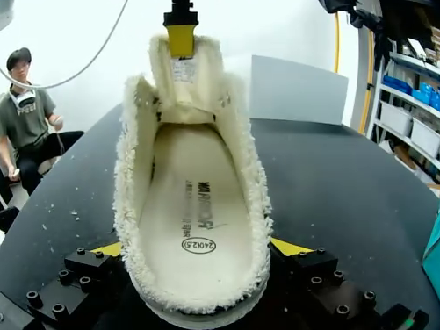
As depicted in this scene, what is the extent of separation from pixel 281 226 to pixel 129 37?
1597 millimetres

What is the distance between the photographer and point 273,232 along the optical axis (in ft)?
0.432

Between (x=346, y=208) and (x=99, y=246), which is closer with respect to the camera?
(x=99, y=246)

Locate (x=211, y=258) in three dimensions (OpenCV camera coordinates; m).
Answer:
(-0.004, 0.044, 0.080)

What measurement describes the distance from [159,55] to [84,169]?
0.174 m

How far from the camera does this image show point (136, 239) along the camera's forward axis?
0.221 ft

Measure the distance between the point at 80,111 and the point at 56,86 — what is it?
0.378m

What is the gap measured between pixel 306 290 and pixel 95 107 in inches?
68.04

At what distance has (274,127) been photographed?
1.153ft

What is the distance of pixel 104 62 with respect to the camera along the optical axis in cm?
111.8

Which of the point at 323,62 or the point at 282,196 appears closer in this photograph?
the point at 282,196

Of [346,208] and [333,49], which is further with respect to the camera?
[333,49]

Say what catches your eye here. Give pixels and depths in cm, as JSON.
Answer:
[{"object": "cream insole", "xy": [197, 213], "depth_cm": 11.0}]

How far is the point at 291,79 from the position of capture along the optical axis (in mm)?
361

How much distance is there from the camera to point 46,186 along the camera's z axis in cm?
15.8

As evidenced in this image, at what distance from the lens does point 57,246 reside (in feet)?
0.309

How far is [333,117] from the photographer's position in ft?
1.391

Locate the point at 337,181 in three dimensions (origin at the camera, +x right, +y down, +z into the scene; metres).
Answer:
(0.147, 0.018, 0.197)
